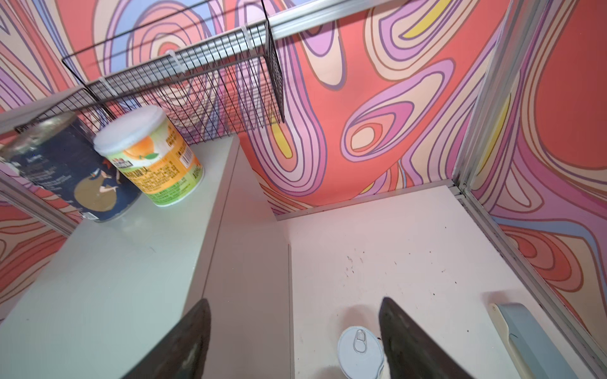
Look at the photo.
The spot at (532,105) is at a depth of 38.8 cm.
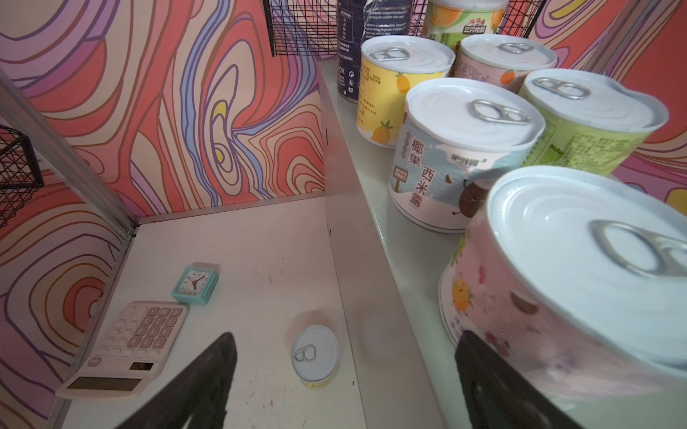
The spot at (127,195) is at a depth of 57.7 cm.
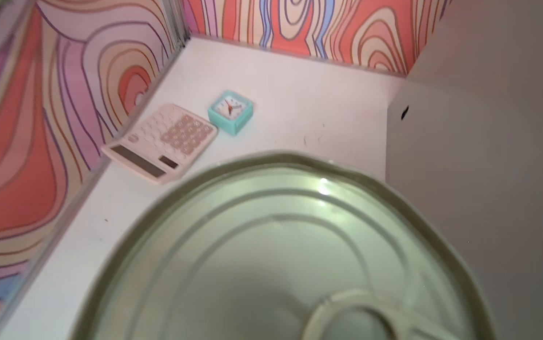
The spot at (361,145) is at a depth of 43.5 cm.
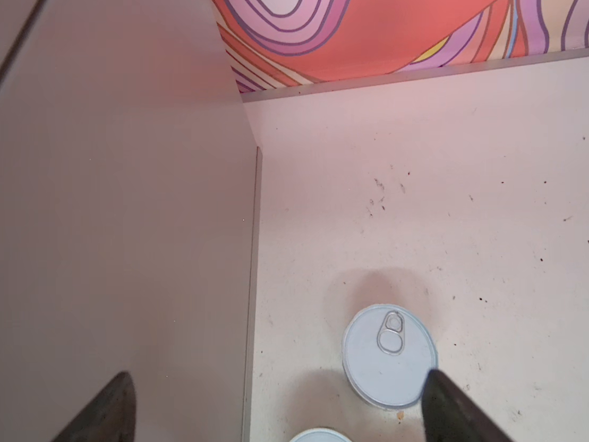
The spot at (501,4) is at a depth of 45.4 cm.
